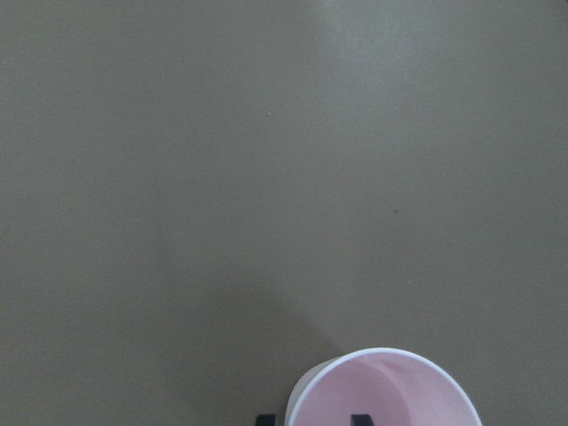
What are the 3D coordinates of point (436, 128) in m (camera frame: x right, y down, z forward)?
(0.103, -0.059, 0.281)

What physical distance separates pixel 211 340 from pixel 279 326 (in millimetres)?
39

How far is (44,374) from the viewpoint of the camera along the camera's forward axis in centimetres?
21.7

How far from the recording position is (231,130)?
0.265 metres

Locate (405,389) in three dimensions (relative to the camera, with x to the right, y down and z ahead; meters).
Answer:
(0.063, 0.091, 0.216)

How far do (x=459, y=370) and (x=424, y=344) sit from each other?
0.080ft

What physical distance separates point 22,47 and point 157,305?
19.0 cm

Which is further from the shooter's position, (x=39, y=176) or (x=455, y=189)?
(x=455, y=189)

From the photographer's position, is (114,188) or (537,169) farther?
(537,169)

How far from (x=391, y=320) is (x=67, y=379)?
0.182 m

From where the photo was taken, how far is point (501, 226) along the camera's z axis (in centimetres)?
26.7

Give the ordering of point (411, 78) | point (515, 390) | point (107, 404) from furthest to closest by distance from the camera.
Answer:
point (411, 78), point (515, 390), point (107, 404)

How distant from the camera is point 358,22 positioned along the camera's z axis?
0.975 feet

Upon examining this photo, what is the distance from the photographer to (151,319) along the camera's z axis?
23.0 cm

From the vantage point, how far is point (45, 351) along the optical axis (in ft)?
0.723

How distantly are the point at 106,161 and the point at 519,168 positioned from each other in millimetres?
269

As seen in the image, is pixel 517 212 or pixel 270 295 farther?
pixel 517 212

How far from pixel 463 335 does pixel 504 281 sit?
0.146 feet

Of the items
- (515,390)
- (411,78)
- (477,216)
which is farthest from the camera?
(411,78)

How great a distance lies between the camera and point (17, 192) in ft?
0.789

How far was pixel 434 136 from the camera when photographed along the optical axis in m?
0.279

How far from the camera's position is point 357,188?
263 mm

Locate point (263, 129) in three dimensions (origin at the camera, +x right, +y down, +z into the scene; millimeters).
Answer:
(-14, -56, 267)
